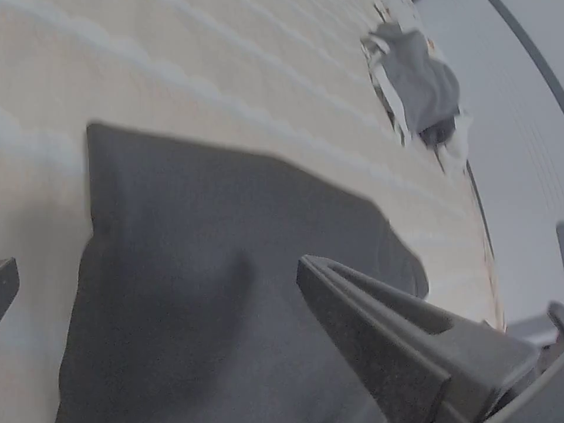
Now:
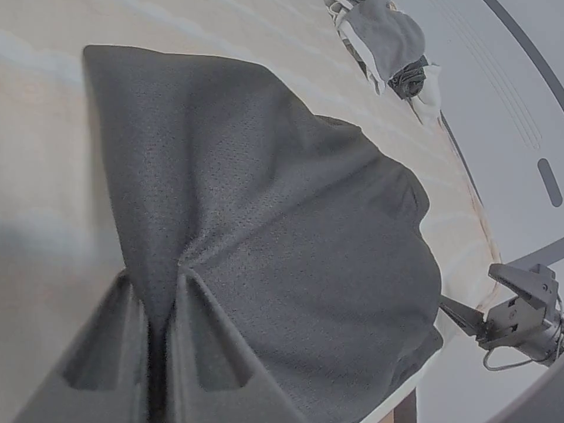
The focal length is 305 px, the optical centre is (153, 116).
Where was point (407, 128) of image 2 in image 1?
[427, 183]
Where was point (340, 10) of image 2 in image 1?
[375, 52]
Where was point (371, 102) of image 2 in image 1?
[393, 159]
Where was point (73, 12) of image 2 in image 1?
[72, 78]
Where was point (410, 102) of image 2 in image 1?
[436, 151]
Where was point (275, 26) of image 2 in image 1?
[302, 78]
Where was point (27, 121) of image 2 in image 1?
[6, 213]
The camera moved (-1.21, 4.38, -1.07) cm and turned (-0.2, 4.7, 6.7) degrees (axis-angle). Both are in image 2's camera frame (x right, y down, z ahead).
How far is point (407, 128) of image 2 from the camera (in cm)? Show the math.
Same point in image 1: (427, 183)
Lens distortion: too large to triangulate
Depth ≈ 48.4 cm
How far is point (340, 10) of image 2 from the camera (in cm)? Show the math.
Same point in image 1: (375, 52)
Lens distortion: too large to triangulate
Depth ≈ 53.5 cm
